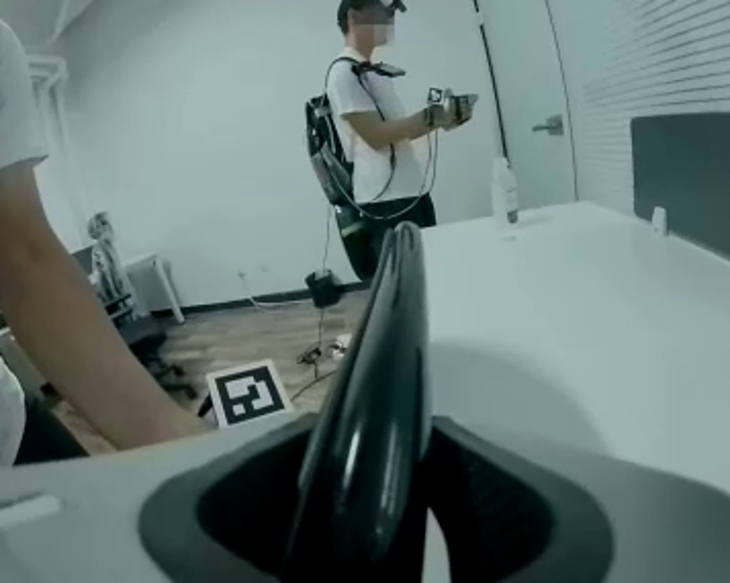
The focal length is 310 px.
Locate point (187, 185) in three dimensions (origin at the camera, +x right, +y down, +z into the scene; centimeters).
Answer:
(-151.9, -88.6, 231.7)

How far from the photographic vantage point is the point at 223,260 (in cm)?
258.2

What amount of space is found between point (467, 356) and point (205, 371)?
2050 mm

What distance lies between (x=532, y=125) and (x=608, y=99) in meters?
0.64

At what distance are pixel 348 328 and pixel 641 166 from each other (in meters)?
1.82

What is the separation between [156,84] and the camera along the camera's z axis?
1.98m

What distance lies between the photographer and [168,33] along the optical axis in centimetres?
178.9

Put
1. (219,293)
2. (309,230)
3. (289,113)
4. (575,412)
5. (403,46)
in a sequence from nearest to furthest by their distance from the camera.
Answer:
(575,412)
(403,46)
(289,113)
(309,230)
(219,293)

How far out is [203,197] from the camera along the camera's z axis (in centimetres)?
235.2

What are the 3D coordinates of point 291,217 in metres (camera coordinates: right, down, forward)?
(-0.587, -0.581, 2.362)

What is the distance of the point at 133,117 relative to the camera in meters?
2.10

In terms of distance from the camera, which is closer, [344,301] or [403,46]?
[403,46]

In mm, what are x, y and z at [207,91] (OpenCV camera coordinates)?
(-1253, -1559, 1988)

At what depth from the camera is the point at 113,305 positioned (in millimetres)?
1548

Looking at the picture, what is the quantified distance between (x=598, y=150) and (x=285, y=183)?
2055 mm

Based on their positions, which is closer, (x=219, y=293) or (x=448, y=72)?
(x=448, y=72)

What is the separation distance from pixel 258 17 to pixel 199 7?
0.57 m

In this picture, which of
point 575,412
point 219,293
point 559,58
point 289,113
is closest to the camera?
point 575,412

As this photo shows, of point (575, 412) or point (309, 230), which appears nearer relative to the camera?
point (575, 412)

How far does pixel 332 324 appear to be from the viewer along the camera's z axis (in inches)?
86.90

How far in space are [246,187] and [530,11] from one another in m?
2.18

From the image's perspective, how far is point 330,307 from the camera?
8.095ft

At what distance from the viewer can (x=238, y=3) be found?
1676mm
